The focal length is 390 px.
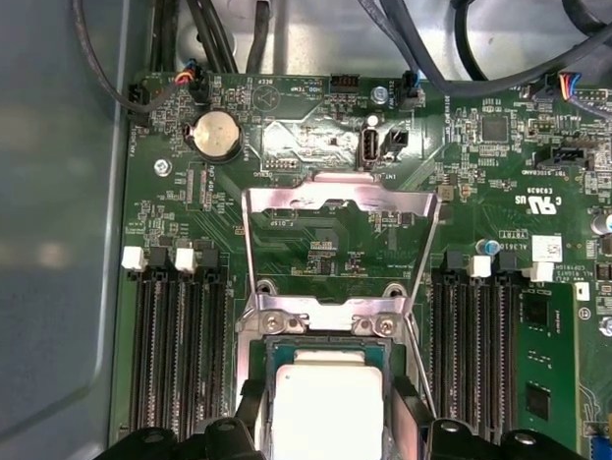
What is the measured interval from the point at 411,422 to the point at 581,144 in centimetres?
14.3

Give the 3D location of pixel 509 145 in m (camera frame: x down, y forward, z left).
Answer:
(-0.037, 0.173, -0.091)

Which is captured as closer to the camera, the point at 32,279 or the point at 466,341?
the point at 32,279

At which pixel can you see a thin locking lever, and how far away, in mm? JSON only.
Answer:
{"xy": [418, 363], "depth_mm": 161}

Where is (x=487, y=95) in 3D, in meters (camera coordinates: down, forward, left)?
(-0.060, 0.175, -0.082)

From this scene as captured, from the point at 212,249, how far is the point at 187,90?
0.075 m

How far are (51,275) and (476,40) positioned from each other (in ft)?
0.689

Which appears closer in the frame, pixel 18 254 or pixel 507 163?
pixel 18 254

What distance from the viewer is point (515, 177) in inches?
6.74

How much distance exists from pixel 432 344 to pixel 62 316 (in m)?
0.141

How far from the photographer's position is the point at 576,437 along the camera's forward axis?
13.0 centimetres

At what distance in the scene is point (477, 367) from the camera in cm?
15.9

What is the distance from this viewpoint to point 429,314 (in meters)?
0.164

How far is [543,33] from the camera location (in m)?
0.192

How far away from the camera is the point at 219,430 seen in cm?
9.9

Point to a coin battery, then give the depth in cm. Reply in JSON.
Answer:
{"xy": [215, 135], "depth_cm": 16.6}

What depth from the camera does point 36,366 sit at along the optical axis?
12.0 centimetres

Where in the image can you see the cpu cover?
(333, 191)

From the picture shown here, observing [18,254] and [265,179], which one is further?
[265,179]

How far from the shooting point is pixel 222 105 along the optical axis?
0.571ft
